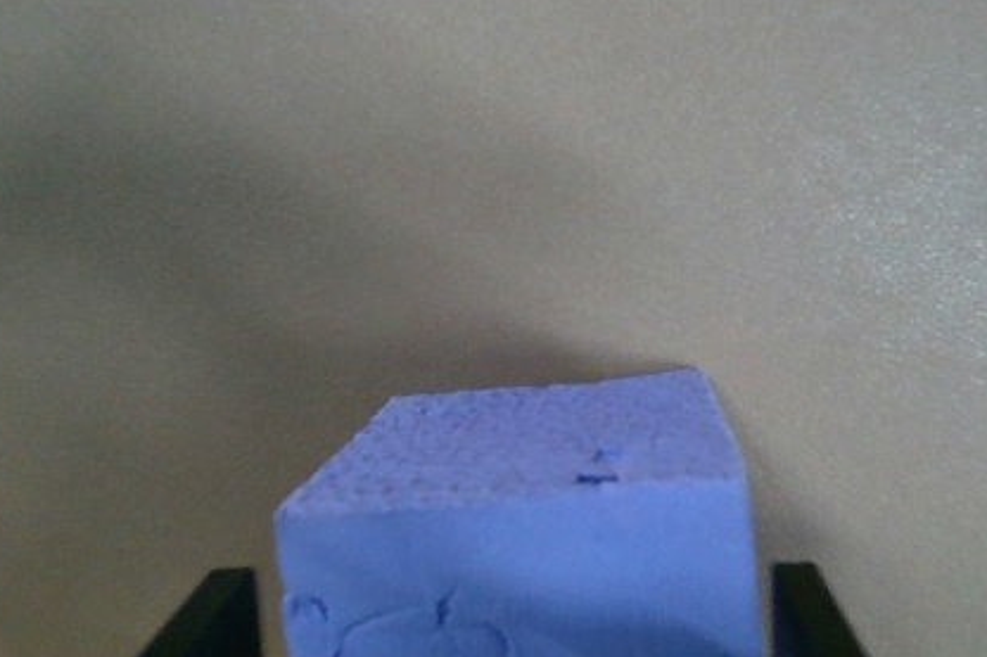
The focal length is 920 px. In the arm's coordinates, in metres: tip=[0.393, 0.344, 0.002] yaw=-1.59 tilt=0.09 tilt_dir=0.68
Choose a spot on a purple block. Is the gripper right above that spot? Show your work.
Purple block: at (520, 617)
Going straight down, the gripper lands at: (516, 582)
Offset right in the image ≈ 0.007 m
Offset up in the image ≈ 0.016 m, after correcting for the viewing angle (in raw pixels, the point is below the landing spot)
Image right, in the arm's axes = (cos(yaw), sin(yaw)) = (cos(-1.59), sin(-1.59)) = (-0.019, -1.000)
Image up, in the arm's axes = (-sin(yaw), cos(yaw)) = (1.000, -0.019)
Move = offset right × image right + offset up × image up = 0.007 × (-0.019, -1.000) + 0.016 × (1.000, -0.019) = (0.016, -0.007) m
New position = tip + move = (0.393, 0.344) + (0.016, -0.007) = (0.409, 0.337) m
Distance to move = √(0.016² + (-0.007)²) = 0.017 m
Lined up (within 0.02 m)? 0.017 < 0.02, so yes
